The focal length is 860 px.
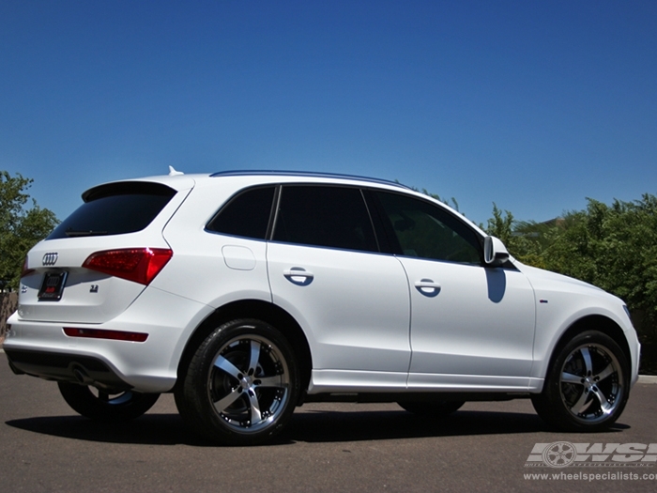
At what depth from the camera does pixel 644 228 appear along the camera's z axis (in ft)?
85.6

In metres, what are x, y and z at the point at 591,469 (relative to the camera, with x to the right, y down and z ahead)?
(1.66, 1.41, 5.45)

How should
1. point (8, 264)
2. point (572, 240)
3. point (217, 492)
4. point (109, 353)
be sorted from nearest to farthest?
point (217, 492) < point (109, 353) < point (572, 240) < point (8, 264)

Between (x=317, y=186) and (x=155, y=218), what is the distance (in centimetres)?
137

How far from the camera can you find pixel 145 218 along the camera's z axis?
576 cm

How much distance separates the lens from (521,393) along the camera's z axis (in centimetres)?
702

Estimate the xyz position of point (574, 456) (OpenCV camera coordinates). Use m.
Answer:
(1.70, 1.45, 5.95)

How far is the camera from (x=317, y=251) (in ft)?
20.2

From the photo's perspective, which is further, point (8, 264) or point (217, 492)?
point (8, 264)

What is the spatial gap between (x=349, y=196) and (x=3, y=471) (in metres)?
3.20

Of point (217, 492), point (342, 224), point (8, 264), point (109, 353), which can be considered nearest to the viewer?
point (217, 492)

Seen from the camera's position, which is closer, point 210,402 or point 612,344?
point 210,402

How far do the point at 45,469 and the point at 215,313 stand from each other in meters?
1.43

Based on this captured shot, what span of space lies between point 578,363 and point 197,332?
3510 millimetres

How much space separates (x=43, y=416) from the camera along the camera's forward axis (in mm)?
7286

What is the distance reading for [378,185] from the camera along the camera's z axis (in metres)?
6.84

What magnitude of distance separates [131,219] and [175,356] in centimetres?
103

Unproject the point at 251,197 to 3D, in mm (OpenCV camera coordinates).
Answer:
(-554, -349, 6152)

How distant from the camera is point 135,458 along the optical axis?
202 inches

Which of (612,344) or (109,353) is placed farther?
(612,344)

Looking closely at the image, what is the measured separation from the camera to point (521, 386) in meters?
6.97

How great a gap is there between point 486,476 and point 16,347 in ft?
10.7

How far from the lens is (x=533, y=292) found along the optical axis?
23.4 ft
